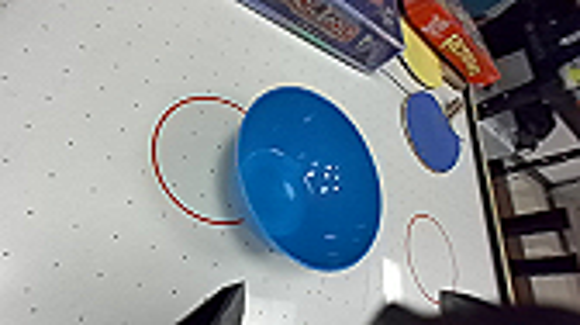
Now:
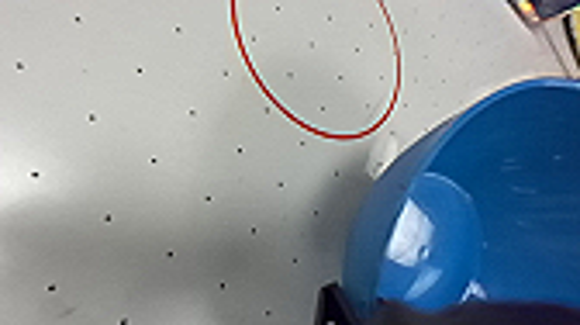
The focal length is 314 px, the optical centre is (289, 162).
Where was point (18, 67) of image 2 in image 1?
[55, 264]
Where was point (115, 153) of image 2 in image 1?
[120, 290]
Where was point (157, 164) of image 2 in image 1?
[145, 285]
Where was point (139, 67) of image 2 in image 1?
[119, 234]
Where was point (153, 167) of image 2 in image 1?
[143, 288]
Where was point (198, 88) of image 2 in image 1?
[156, 230]
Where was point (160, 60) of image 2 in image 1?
[129, 224]
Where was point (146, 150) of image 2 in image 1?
[137, 280]
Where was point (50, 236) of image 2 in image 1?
out of view
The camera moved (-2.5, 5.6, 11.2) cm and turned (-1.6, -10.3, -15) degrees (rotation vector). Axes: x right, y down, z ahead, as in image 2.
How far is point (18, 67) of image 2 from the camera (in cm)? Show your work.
In image 1: (55, 264)
Lens distortion: small
With the camera's turn undone = (55, 264) rotated by (1.6, 10.3, 15) degrees = (119, 194)
Disparity in y = 194 - 67 = 127 px
Pixels from centre = 194 - 162 = 32 px
Depth = (focal length * move down - pixels from centre * move ahead) / disparity = (314 * 5.6 - 32 * 11.2) / 127 = (1758.4 - 358.4) / 127 = 1400 / 127 = 11.0 cm
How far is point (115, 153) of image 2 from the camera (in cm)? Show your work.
In image 1: (120, 290)
Lens distortion: small
With the camera's turn undone = (120, 290) rotated by (1.6, 10.3, 15) degrees = (165, 233)
Disparity in y = 233 - 153 = 80 px
Pixels from centre = 233 - 162 = 71 px
Depth = (focal length * move down - pixels from centre * move ahead) / disparity = (314 * 5.6 - 71 * 11.2) / 80 = (1758.4 - 795.2) / 80 = 963.2 / 80 = 12.0 cm
